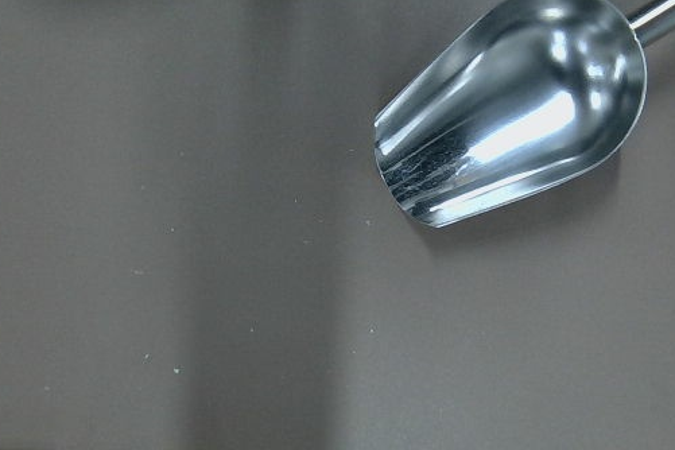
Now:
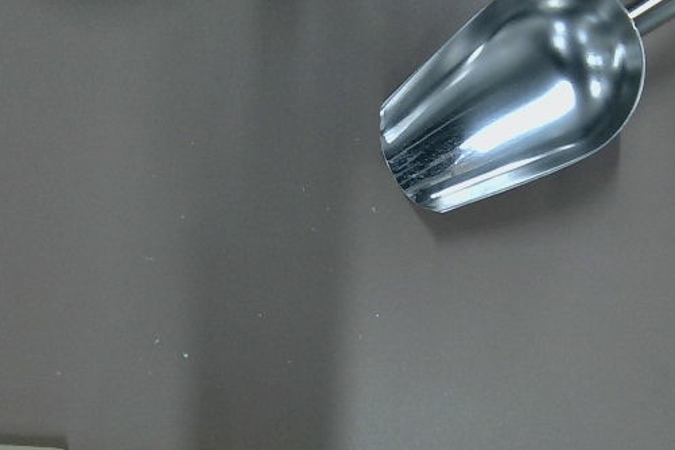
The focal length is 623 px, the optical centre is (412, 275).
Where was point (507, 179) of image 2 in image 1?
[505, 193]
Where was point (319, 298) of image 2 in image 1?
[313, 312]
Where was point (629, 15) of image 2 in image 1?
[631, 26]
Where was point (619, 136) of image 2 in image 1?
[620, 150]
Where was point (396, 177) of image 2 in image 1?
[391, 189]
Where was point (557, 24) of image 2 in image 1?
[556, 34]
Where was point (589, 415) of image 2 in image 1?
[588, 432]
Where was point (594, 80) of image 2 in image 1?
[595, 91]
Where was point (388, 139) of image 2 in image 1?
[384, 150]
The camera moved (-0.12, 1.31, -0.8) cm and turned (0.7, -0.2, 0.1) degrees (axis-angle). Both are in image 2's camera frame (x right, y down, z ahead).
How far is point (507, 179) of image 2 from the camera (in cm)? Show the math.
Same point in image 1: (505, 193)
Lens distortion: small
With the camera's turn undone = (505, 193) rotated by (-0.7, 0.2, -0.1) degrees = (507, 201)
Shift in y = 201 - 179 = 22 px
Pixels from centre = 201 - 275 = -74 px
Depth = (focal length × move down - pixels from centre × move ahead) / shift = (623 × 1.31 - (-74) × (-0.8)) / 22 = (816.13 - 59.2) / 22 = 756.93 / 22 = 34.4 cm
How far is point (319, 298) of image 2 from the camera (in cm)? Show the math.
Same point in image 1: (313, 312)
Lens distortion: small
With the camera's turn undone = (313, 312) rotated by (-0.7, 0.2, -0.1) degrees = (315, 320)
Shift in y = 320 - 298 = 22 px
Pixels from centre = 320 - 275 = 45 px
Depth = (focal length × move down - pixels from centre × move ahead) / shift = (623 × 1.31 - 45 × (-0.8)) / 22 = (816.13 - (-36)) / 22 = 852.13 / 22 = 38.7 cm
